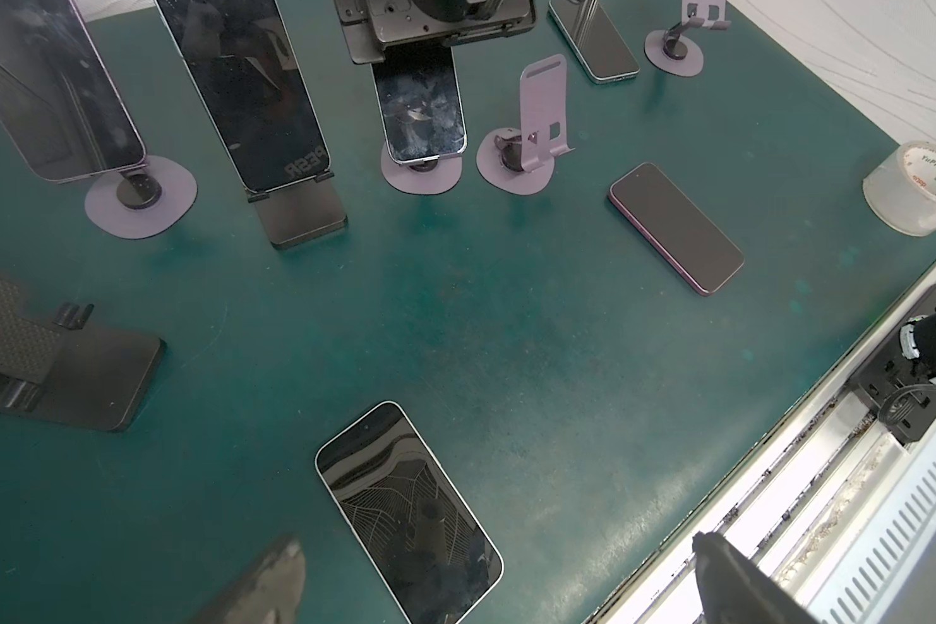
how far from the lilac stand at column 406, row 179 are the gripper tips right now
(A) 22.0 cm
(B) 12.4 cm
(C) 39.2 cm
-> C
Along the approach direction, how far must the gripper still advance to reach the phone at column 419, row 532?
(A) 2.1 cm
(B) 7.8 cm
(C) 14.9 cm
(D) 4.0 cm
-> C
Tell me whether the phone at column 419, row 532 sits left of the fingers.
(A) Yes
(B) No
-> A
